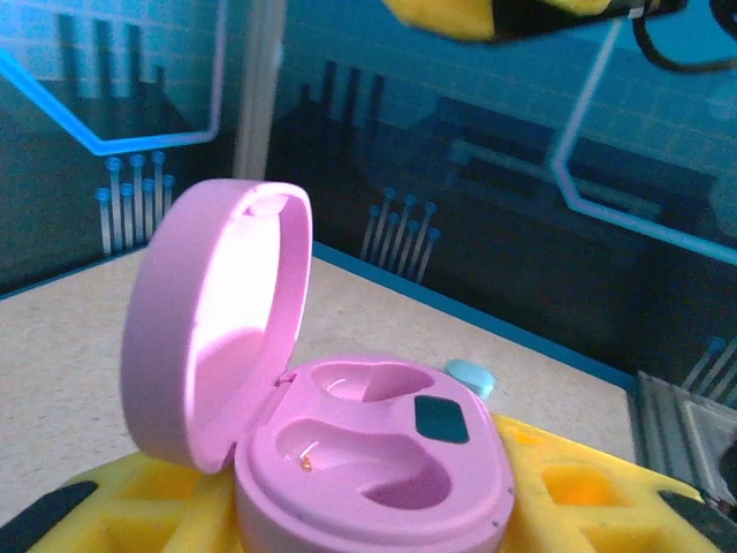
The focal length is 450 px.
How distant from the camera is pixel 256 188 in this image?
0.06 metres

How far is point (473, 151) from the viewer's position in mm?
663

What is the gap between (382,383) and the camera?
93mm

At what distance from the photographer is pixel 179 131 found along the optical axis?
67.1 cm

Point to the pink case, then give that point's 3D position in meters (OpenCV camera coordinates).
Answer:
(380,472), at (0.002, 0.029, 0.065)

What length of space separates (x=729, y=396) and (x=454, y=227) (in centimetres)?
45.6

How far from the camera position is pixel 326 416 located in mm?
70

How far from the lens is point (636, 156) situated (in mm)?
579

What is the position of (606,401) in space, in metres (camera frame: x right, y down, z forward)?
(0.314, 0.166, 0.586)

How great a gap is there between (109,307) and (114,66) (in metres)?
0.29

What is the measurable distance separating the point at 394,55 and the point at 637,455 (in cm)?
61.8

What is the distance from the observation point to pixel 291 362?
20.39 inches

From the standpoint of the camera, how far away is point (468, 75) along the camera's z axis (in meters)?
0.63

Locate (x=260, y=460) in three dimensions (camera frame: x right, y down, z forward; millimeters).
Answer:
(-14, 24, 58)

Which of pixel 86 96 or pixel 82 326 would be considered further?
pixel 86 96

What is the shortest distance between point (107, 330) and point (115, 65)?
0.32 m

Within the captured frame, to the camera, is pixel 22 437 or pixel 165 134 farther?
pixel 165 134

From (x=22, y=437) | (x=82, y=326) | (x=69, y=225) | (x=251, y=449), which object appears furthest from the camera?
(x=69, y=225)
